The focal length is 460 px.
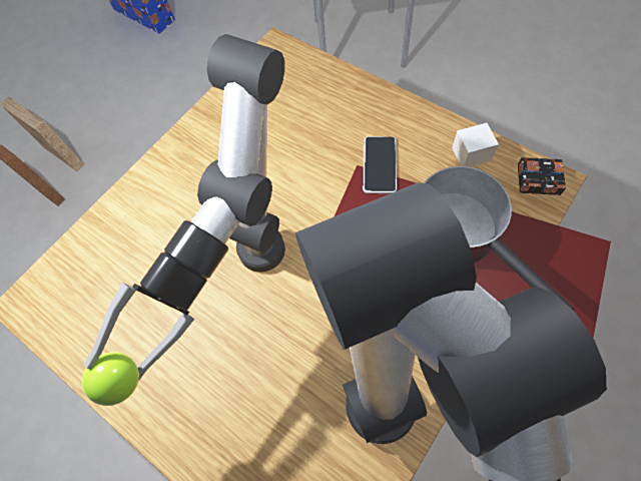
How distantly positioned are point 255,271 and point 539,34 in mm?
2082

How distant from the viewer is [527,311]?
0.324 m

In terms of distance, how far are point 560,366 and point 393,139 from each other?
0.786 meters

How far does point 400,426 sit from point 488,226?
0.447m

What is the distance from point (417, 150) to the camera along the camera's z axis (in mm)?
1020

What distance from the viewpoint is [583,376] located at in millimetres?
304

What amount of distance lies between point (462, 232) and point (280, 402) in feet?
2.027

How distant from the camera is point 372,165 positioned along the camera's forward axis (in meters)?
1.002

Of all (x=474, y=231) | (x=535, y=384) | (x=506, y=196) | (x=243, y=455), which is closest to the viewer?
(x=535, y=384)

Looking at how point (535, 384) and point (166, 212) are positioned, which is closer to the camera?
point (535, 384)

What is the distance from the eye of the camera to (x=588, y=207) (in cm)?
184.3

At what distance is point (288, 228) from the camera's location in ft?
3.153

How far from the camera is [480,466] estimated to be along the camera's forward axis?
13.14 inches

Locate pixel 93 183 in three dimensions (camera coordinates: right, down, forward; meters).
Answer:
(-1.016, -0.253, 2.070)

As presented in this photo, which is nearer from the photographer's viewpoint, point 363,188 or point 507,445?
point 507,445

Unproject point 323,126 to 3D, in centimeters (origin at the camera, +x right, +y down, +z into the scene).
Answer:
(0.6, -26.2, 106.7)

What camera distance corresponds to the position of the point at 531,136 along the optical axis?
6.577 feet

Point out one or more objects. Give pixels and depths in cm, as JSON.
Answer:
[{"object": "phone", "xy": [380, 164], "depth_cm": 100.1}, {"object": "box", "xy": [541, 175], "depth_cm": 93.9}]
